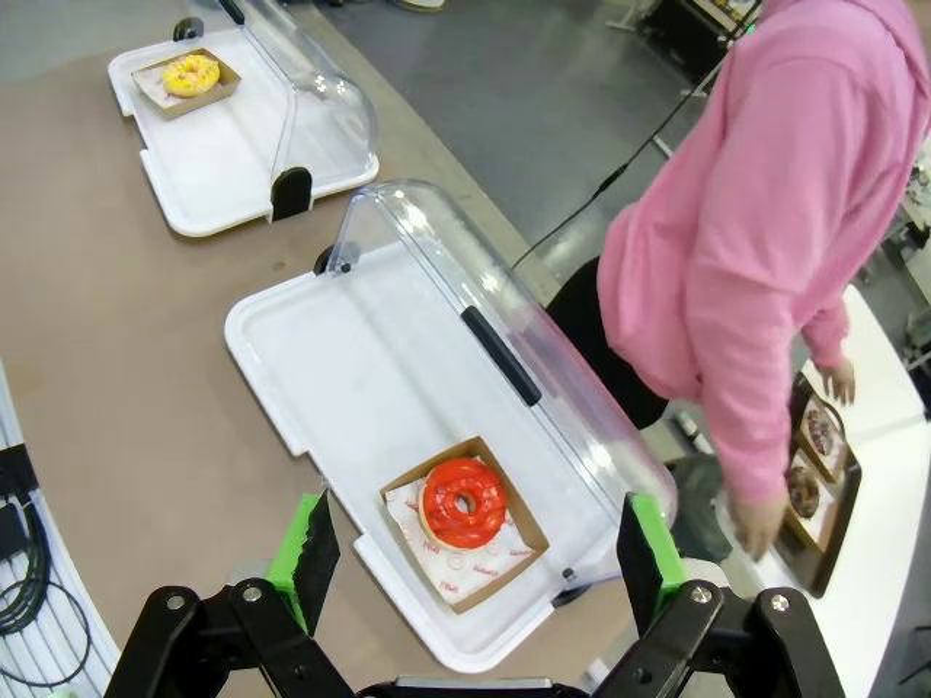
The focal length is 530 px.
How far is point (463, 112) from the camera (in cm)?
244.2
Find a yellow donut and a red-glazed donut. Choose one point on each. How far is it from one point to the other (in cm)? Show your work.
Yellow donut: pixel (189, 76), depth ≈ 64.4 cm
Red-glazed donut: pixel (463, 483), depth ≈ 52.0 cm
Gap in the image plane ≈ 69.8 cm
Depth gap = 64.4 - 52.0 = 12.4 cm
Straight-line distance = √(gap in the image plane² + depth gap²) = √(69.8² + 12.4²) = 70.9 cm
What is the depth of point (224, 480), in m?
0.47
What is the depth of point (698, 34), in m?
3.52
